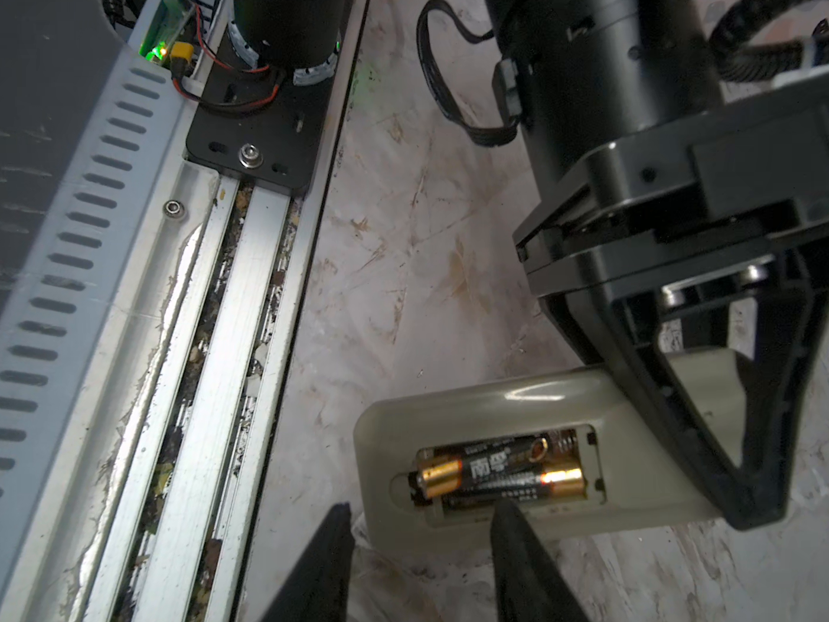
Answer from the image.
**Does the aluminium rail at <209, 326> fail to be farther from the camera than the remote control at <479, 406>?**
no

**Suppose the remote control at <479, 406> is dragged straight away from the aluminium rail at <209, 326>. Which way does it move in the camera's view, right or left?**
right

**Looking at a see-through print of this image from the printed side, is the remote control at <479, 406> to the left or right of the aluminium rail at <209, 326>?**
right

